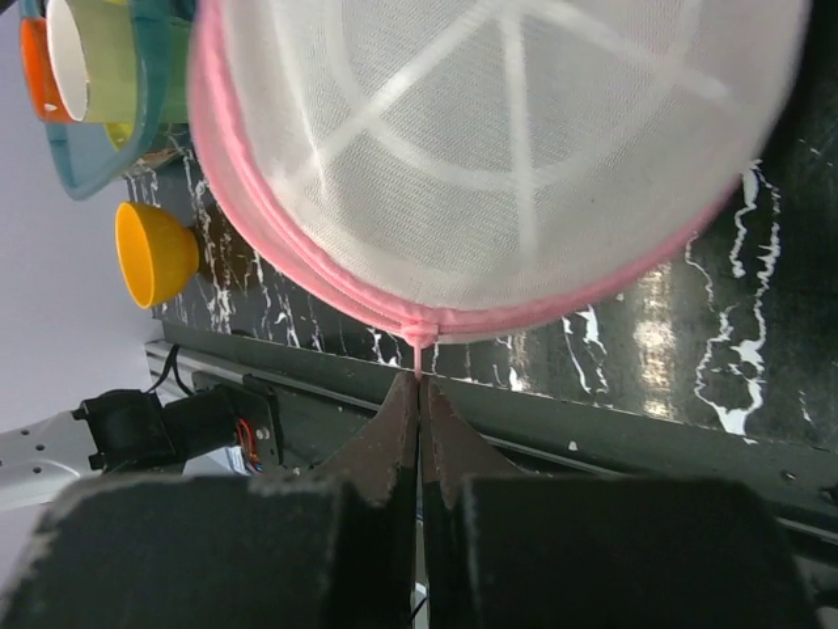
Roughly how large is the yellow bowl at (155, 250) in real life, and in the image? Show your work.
Physical size ~ 9.5 cm
Edge pixels: (145, 205), (171, 297)
Size in pixels = sqrt((171 - 145)**2 + (297 - 205)**2) = 96 px
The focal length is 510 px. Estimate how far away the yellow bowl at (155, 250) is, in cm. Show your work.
Depth = focal length * physical size / size in pixels = 510 * 9.5 / 96 = 50.5 cm
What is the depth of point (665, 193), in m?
0.133
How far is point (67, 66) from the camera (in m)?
0.366
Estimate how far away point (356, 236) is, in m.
0.134
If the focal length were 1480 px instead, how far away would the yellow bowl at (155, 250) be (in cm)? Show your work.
Depth = focal length * physical size / size in pixels = 1480 * 9.5 / 96 = 146.5 cm
